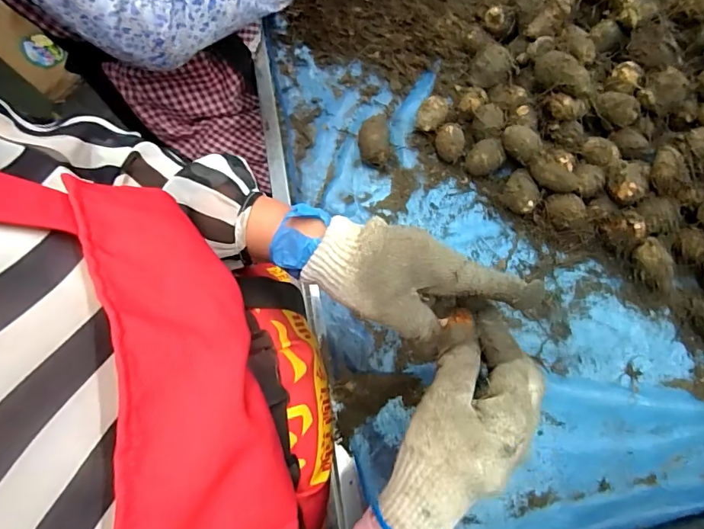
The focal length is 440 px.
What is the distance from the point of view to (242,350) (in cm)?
26.0

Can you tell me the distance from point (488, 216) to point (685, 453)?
307 mm

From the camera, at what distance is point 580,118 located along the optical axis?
475mm

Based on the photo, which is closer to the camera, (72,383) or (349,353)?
(72,383)

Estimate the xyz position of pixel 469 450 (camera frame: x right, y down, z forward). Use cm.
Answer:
(7.5, 11.4, 27.8)

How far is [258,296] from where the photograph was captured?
1.227ft

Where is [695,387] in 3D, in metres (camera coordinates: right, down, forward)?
(0.353, 0.126, 0.429)

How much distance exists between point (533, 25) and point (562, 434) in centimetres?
46.3

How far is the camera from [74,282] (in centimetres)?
21.2

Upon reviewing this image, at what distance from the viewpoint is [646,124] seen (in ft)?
1.574

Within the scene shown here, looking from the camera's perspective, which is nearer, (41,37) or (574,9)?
(574,9)

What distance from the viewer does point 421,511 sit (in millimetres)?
281

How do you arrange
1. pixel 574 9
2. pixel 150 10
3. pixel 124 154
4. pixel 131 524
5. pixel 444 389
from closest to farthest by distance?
pixel 131 524 < pixel 444 389 < pixel 124 154 < pixel 150 10 < pixel 574 9

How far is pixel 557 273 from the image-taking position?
1.564 feet

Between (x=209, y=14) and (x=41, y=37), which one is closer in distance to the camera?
(x=209, y=14)

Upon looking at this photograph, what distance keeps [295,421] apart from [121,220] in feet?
0.622

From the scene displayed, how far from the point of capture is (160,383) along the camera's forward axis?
0.210 m

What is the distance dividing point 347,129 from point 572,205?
0.931 ft

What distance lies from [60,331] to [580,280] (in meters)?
0.463

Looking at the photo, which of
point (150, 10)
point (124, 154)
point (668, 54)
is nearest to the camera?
point (124, 154)

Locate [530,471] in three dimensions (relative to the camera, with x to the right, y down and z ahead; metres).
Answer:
(0.178, 0.202, 0.436)

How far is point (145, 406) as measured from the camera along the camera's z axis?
0.656 ft

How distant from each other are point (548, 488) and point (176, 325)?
1.269 feet
